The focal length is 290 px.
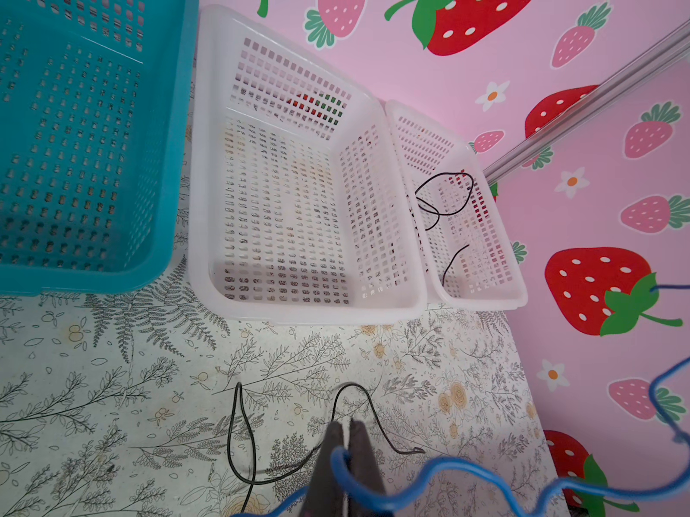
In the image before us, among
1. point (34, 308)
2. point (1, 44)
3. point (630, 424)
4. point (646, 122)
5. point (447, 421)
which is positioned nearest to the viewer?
point (34, 308)

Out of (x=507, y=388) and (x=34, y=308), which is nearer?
(x=34, y=308)

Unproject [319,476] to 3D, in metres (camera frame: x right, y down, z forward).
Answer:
(-0.006, 0.049, 0.067)

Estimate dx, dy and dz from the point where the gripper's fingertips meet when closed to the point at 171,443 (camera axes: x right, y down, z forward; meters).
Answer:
(-0.152, 0.097, 0.157)

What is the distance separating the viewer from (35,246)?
25.2 cm

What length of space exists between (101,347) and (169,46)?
297 millimetres

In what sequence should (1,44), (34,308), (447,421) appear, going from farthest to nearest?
(447,421) > (1,44) > (34,308)

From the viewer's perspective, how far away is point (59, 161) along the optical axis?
283mm

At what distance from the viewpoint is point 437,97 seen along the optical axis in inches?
22.65

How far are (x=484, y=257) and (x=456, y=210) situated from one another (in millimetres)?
117

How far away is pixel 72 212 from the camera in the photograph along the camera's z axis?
0.273m

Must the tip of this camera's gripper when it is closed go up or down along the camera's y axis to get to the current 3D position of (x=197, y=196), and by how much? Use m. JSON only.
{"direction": "up", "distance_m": 0.101}

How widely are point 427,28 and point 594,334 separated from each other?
2.027 feet

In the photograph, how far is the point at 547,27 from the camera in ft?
1.616

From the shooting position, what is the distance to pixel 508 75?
55.6 cm

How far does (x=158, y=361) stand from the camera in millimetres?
268

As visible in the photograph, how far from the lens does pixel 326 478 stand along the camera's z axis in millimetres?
67

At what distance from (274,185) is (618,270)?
658 millimetres

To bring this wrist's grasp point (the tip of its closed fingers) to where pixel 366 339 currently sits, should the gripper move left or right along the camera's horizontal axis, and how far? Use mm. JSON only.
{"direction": "right", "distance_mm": 31}

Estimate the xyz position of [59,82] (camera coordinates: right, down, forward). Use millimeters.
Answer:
(-298, -173, 313)

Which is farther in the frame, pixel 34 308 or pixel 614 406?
pixel 614 406

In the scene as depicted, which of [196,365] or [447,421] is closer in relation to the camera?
[196,365]

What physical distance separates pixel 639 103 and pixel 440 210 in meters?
0.410

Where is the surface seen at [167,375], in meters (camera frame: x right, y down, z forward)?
(-0.166, 0.102, 0.267)

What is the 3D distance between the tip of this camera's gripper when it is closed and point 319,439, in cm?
26.8

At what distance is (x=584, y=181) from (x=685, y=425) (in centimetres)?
44.3

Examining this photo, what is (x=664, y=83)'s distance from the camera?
54.5 centimetres
